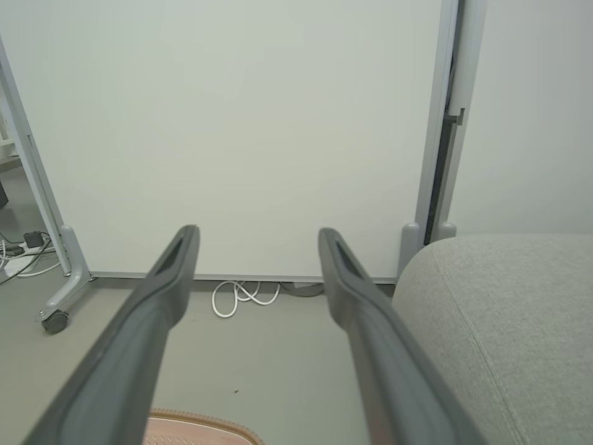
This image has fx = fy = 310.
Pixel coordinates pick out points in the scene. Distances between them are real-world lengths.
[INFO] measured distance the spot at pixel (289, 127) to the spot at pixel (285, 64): 125 millimetres
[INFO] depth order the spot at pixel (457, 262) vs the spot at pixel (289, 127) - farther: the spot at pixel (289, 127)
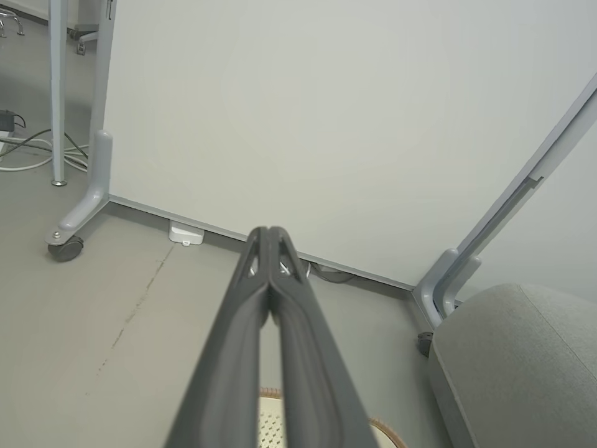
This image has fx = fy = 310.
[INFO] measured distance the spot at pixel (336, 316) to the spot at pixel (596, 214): 741 millimetres
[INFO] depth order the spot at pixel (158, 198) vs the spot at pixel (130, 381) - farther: the spot at pixel (158, 198)
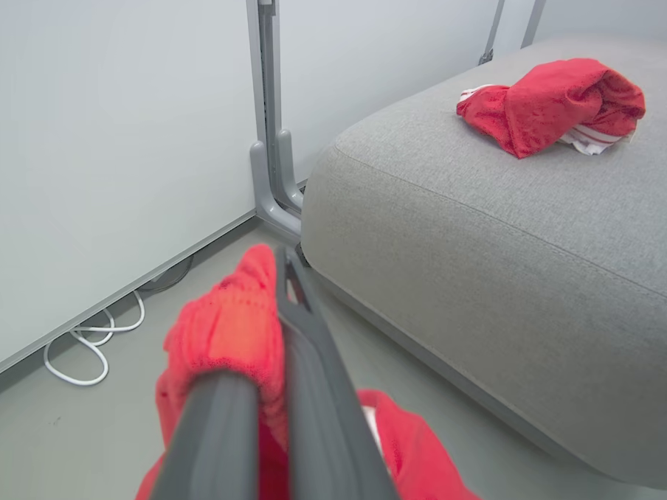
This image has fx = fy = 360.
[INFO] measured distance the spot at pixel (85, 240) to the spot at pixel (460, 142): 584 millimetres
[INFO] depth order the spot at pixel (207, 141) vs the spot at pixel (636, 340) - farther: the spot at pixel (207, 141)
